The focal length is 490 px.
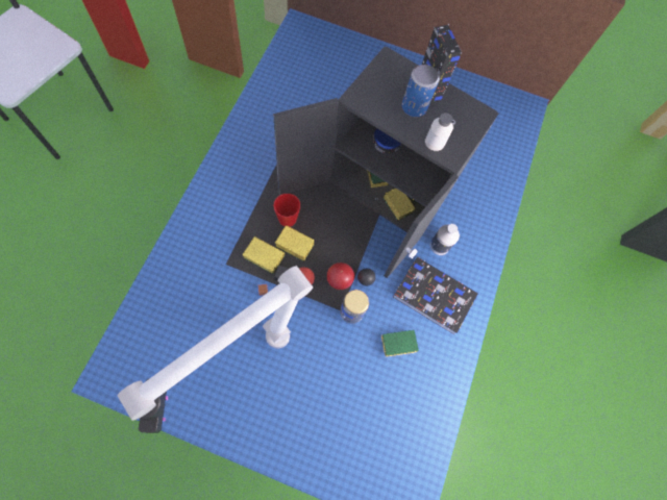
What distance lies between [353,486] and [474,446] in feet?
3.421

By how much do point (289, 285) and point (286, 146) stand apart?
1.567 feet

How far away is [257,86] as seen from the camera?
1763 mm

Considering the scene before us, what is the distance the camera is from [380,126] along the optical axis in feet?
4.031

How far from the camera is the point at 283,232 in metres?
1.524

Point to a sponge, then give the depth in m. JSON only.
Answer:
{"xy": [398, 203], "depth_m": 1.583}

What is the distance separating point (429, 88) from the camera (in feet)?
3.738

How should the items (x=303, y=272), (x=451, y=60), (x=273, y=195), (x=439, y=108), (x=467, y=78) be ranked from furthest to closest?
(x=467, y=78) > (x=273, y=195) > (x=303, y=272) > (x=439, y=108) > (x=451, y=60)

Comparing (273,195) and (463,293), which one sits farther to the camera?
(273,195)

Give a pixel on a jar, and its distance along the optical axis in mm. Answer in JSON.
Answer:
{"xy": [353, 306], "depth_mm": 1360}

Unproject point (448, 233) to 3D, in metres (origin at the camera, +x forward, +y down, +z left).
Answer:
(1.472, -0.049, -0.347)

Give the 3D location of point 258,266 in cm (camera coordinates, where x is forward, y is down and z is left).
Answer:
(151.9, 5.1, 23.3)

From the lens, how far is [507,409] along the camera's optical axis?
2230 mm

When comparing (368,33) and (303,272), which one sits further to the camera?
(368,33)

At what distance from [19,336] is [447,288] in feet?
6.293

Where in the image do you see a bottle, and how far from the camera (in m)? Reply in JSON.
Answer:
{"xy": [439, 132], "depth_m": 1.150}

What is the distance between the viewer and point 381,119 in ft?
4.058

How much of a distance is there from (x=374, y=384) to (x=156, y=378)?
66.0 centimetres

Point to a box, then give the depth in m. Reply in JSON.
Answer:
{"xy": [442, 57], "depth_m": 1.124}

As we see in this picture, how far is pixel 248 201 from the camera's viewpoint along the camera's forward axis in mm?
1599

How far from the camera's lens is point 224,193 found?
5.261 feet
